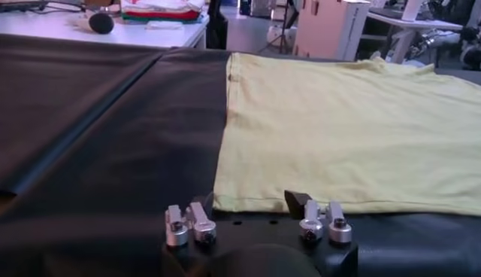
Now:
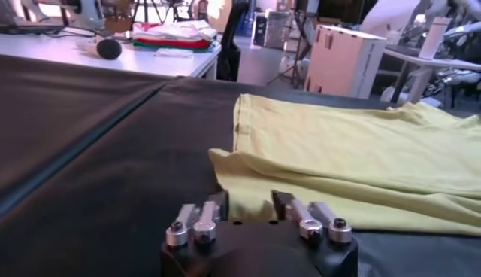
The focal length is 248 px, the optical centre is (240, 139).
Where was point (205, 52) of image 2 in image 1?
[194, 23]
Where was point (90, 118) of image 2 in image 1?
[101, 87]
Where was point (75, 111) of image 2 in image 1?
[86, 82]
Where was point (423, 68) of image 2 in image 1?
[405, 30]
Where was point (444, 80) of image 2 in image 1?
[427, 41]
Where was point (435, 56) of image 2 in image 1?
[417, 18]
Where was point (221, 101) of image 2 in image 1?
[215, 67]
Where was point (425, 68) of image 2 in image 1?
[407, 30]
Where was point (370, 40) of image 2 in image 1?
[354, 4]
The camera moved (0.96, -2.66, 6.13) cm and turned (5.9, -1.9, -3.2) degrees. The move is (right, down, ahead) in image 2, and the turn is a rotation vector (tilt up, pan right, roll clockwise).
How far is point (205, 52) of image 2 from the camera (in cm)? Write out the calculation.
In image 1: (194, 23)
Lens distortion: small
With the camera's turn undone = (194, 23) rotated by (-5.9, 1.9, 3.2) degrees = (210, 51)
Disparity in x = 210 - 205 = 5 px, too small to triangulate
Depth by eye ~ 93.1 cm
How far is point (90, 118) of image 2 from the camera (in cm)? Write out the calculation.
In image 1: (101, 87)
Lens distortion: small
With the camera's turn undone = (101, 87) rotated by (-5.9, 1.9, 3.2) degrees = (116, 107)
Disparity in x = 116 - 90 = 26 px
Pixels from centre = 116 - 240 = -124 px
Depth = (focal length * move right - pixels from centre * move ahead) / disparity = (248 * 0.96 - (-124) * 6.13) / 26 = (238.08 - (-760.12)) / 26 = 998.2 / 26 = 38.4 cm
